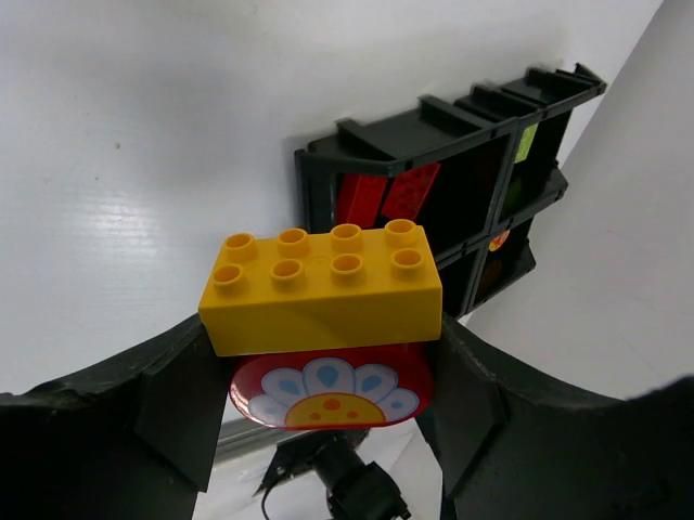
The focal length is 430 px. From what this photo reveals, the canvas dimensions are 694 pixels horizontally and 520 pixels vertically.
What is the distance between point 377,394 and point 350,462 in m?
0.514

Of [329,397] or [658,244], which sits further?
[658,244]

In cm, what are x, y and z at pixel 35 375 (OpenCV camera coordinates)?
(-21.2, 7.6, 28.7)

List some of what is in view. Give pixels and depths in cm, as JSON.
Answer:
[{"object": "white table", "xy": [130, 141], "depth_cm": 24.3}, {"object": "yellow eight-stud brick", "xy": [323, 287], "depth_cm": 11.4}]

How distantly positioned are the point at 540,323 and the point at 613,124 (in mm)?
328

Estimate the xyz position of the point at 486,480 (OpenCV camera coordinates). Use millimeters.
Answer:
(27, 41, 81)

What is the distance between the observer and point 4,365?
0.269 metres

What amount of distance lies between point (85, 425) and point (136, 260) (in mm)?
250

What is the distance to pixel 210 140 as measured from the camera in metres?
0.273

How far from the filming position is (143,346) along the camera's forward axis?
9.9cm

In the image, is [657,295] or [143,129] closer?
[143,129]

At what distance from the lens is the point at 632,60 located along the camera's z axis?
2.033ft

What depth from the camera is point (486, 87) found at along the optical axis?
400 millimetres

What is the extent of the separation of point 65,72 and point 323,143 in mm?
161

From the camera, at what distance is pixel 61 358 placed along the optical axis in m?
0.292

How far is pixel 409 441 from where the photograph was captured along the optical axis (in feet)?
2.901

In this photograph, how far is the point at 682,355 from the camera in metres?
0.571

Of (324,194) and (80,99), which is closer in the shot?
(80,99)
